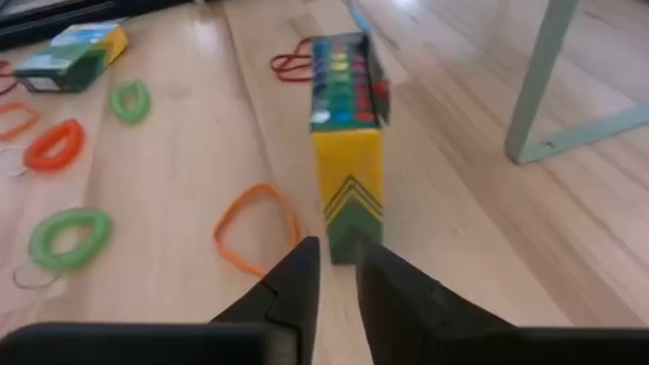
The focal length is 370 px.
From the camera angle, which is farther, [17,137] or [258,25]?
[258,25]

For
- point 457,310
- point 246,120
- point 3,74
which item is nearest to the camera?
point 457,310

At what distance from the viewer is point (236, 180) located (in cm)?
25.5

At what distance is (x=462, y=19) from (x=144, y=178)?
334mm

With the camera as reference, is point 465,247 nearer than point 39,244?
Yes

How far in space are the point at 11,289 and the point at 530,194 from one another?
0.32 m

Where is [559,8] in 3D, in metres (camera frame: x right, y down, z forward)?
(0.109, -0.080, 0.173)

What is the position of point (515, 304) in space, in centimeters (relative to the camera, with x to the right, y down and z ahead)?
(9.2, 5.9, 17.7)

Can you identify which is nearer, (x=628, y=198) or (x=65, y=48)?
(x=628, y=198)

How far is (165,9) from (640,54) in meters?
0.52

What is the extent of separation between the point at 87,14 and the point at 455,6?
461 mm

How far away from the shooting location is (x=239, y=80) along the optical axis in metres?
0.34

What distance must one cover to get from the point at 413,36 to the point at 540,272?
0.26 meters

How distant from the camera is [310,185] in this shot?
9.58 inches

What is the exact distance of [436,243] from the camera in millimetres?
205

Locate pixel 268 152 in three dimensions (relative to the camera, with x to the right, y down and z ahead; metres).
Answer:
(-0.042, -0.022, 0.270)

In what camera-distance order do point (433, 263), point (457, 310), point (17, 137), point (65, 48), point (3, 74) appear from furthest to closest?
point (3, 74)
point (65, 48)
point (17, 137)
point (433, 263)
point (457, 310)

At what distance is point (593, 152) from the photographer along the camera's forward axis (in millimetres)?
237

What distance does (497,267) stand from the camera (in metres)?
0.19

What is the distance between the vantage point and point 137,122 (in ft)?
1.03

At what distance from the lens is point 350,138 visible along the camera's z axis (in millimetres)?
129

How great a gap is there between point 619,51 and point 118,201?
0.41 meters

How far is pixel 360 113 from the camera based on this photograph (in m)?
0.13
